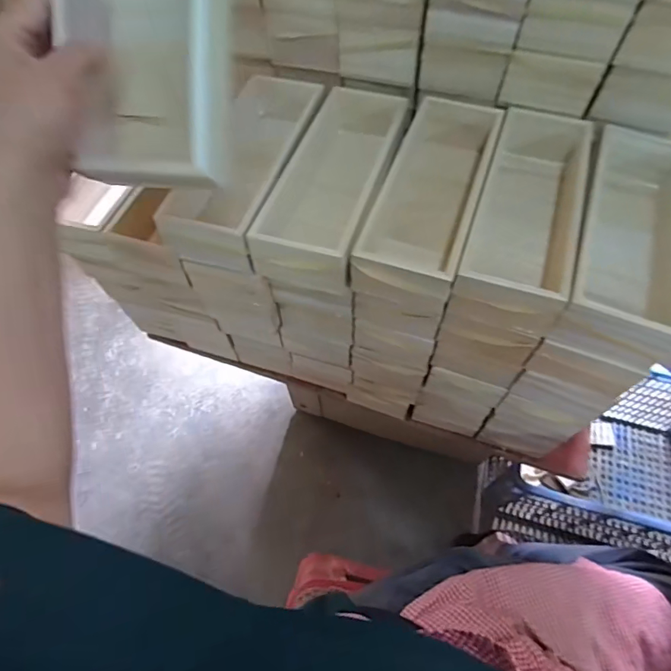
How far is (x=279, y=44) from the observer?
58.1 centimetres

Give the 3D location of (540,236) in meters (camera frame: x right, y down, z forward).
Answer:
(0.240, -0.116, 0.509)

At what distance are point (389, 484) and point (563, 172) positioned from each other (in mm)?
817

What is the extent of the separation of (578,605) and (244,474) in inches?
33.73

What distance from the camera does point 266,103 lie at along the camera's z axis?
0.609 m

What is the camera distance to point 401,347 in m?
0.558

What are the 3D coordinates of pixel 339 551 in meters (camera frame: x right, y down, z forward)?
(0.011, 0.522, 1.051)

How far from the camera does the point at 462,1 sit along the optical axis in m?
0.471

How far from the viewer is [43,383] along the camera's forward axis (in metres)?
0.289

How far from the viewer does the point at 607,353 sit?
0.426 meters

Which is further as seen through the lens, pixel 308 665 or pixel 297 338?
pixel 297 338

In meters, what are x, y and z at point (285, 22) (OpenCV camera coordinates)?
(-0.064, -0.399, 0.554)

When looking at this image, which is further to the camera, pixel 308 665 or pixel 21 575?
pixel 308 665

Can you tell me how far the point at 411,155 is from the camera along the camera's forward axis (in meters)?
0.534

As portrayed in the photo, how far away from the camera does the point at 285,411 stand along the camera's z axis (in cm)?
122.9

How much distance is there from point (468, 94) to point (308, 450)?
889 mm

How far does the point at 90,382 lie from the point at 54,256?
44.81 inches

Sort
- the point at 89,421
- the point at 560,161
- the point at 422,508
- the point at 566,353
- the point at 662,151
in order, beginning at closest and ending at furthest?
1. the point at 566,353
2. the point at 662,151
3. the point at 560,161
4. the point at 422,508
5. the point at 89,421

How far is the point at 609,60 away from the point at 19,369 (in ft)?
2.037

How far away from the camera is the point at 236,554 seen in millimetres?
986

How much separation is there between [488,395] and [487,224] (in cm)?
23.4

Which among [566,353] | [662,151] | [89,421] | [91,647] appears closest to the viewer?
[91,647]
